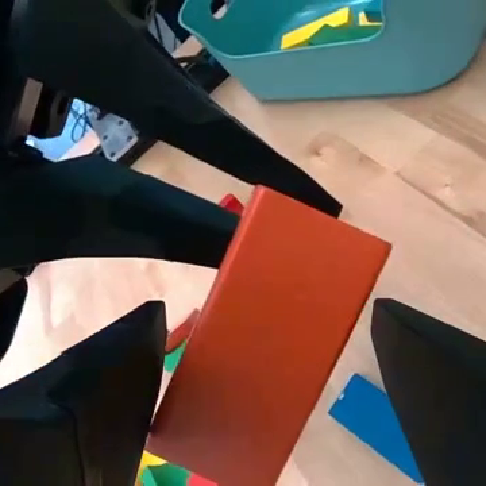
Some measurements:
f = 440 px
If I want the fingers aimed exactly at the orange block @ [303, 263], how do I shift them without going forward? right 0.3 centimeters, then up 2.4 centimeters
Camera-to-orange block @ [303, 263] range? 8.3 centimeters
